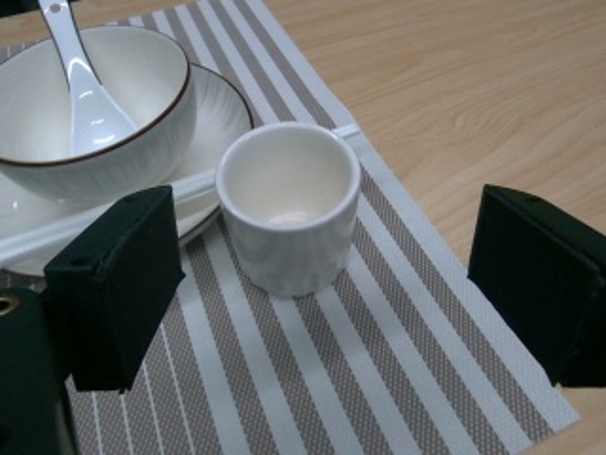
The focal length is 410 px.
Estimate the true distance between the cup at [286, 203] and the spoon at [84, 90]. (Unit: m) Answer: 0.140 m.
What is the distance between the camera and the cup at [286, 203] in m? Answer: 0.231 m.
In terms of distance to the camera, which is greater: pixel [294, 289] or the spoon at [84, 90]? Answer: The spoon at [84, 90].
How much distance separates the camera from pixel [243, 349] in m? Answer: 0.205 m.
What is the distance between pixel [334, 266] and pixel [453, 260], measured point to point in m? Answer: 0.074 m.
Is pixel [442, 408] or pixel [438, 298] the nearer one? Answer: Pixel [442, 408].
